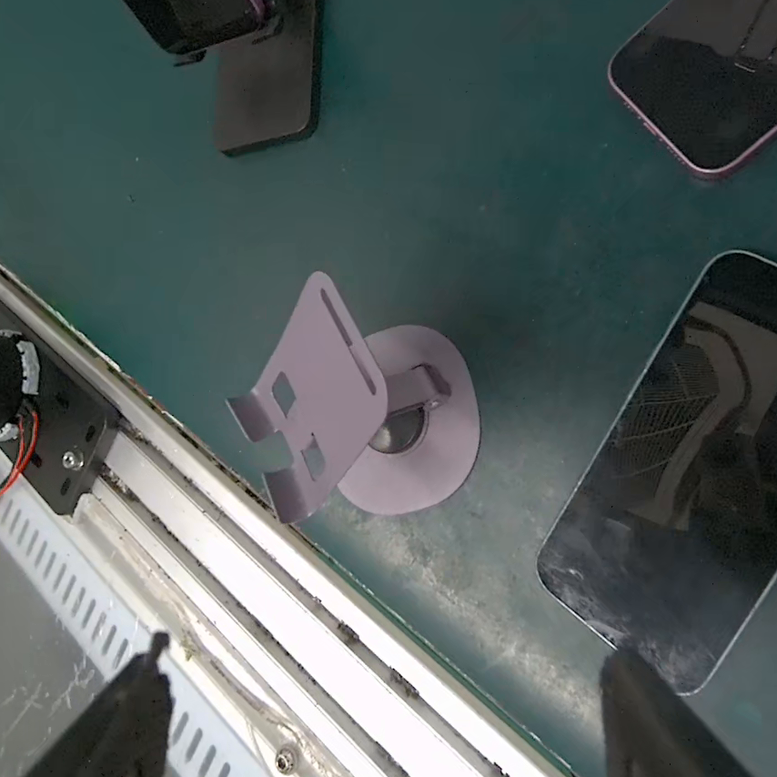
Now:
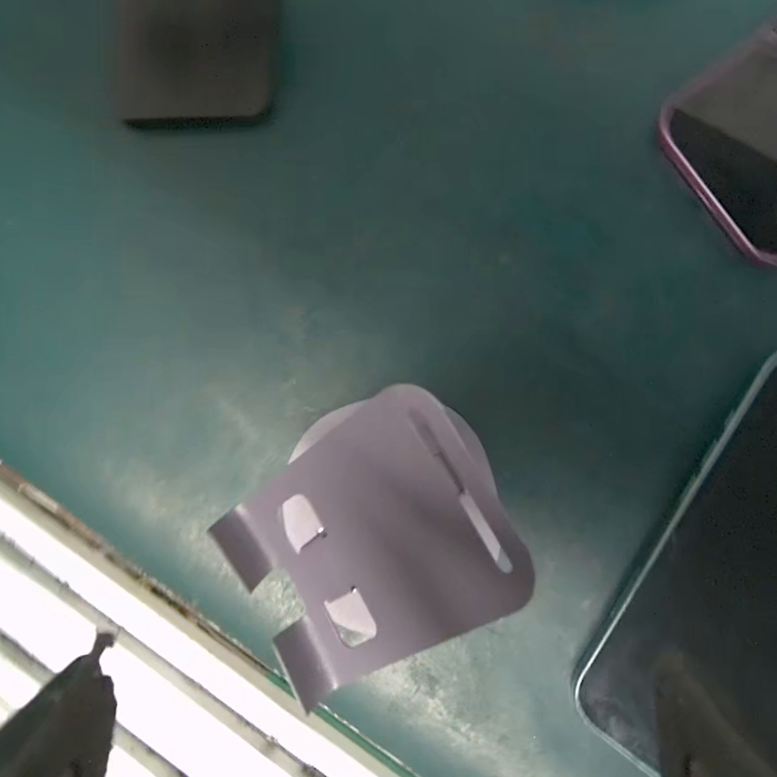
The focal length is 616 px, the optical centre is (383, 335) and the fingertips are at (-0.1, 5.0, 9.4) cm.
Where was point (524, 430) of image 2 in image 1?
[498, 347]
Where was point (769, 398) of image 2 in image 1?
[704, 295]
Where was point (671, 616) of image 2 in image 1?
[614, 494]
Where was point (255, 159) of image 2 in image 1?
[304, 162]
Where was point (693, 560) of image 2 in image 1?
[634, 444]
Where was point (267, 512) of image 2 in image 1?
[266, 389]
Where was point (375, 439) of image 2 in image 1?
[309, 319]
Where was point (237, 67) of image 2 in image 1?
[291, 98]
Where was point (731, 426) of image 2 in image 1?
[671, 324]
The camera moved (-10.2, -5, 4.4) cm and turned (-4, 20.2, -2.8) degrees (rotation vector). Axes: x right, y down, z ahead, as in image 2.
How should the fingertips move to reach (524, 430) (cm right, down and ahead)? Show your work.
Match in image 1: (498, 347)
Lens distortion: small
With the camera's turn undone = (498, 347) rotated by (4, -20.2, 2.8) degrees = (279, 304)
Shift in x = 279 − 524 = -245 px
Pixels from centre = 279 − 383 = -104 px
Depth = (focal length × move right − pixels from centre × move ahead) / shift = (616 × (-10.2) − (-104) × 4.4) / (-245) = (-6283.2 − (-457.6)) / (-245) = -5825.6 / (-245) = 23.8 cm
Right of the camera ≈ 5.4 cm
Down from the camera ≈ 3.5 cm
Offset = (right, down, depth) − fingertips = (5.4, 3.5, 23.8) − (-0.1, 5.0, 9.4) = (5.5, -1.5, 14.4) cm
Between the fingers? no
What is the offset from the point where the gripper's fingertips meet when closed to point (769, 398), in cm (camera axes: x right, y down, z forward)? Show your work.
Match in image 1: (704, 295)
Lens distortion: small
With the camera's turn undone = (704, 295) rotated by (4, -20.2, 2.8) degrees = (466, 267)
Shift in x = 466 − 769 = -303 px
Pixels from centre = 466 − 383 = 83 px
Depth = (focal length × move right − pixels from centre × move ahead) / shift = (616 × (-10.2) − 83 × 4.4) / (-303) = (-6283.2 − 365.2) / (-303) = -6648.4 / (-303) = 21.9 cm
Right of the camera = (x − centre x) × depth / focal length = (769 − 383) × 21.9 / 616 = 13.7 cm
Down from the camera = (y − centre y) × depth / focal length = (398 − 335) × 21.9 / 616 = 2.2 cm
Offset = (right, down, depth) − fingertips = (13.7, 2.2, 21.9) − (-0.1, 5.0, 9.4) = (13.8, -2.8, 12.5) cm
Between the fingers? no
